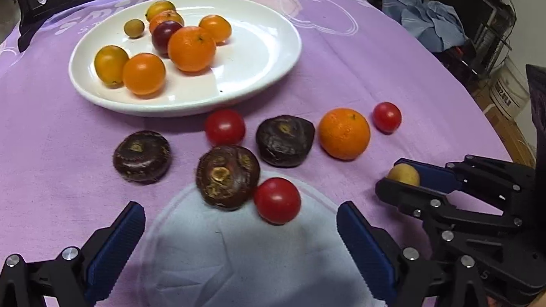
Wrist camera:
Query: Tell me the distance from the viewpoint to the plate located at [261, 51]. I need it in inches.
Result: 10.0
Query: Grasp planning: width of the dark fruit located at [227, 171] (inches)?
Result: 1.6
